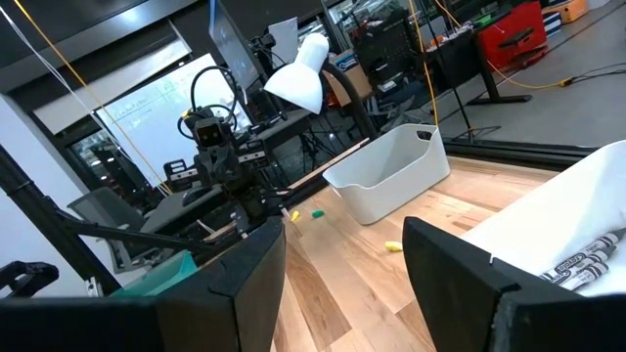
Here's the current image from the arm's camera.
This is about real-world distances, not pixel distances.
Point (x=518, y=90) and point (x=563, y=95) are 542 mm apart.
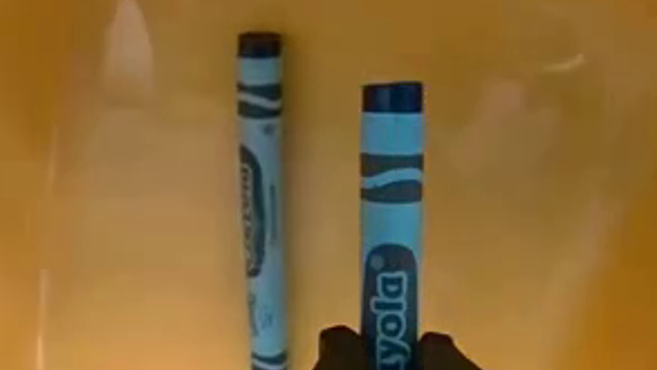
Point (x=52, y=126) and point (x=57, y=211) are 20 mm apart.
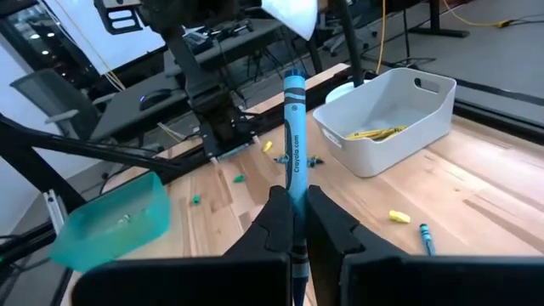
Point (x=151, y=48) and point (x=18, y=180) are 1948 mm apart.
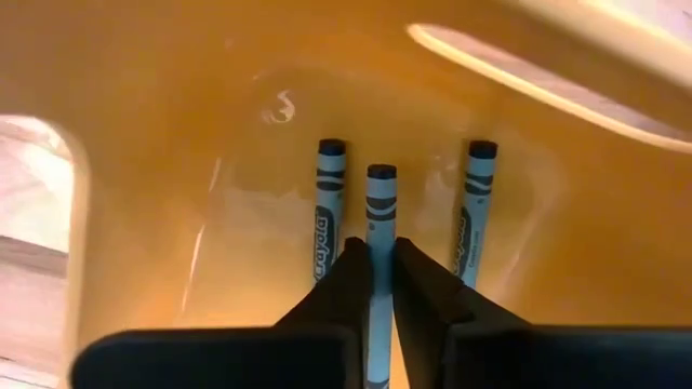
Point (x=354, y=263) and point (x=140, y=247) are 88 mm apart.
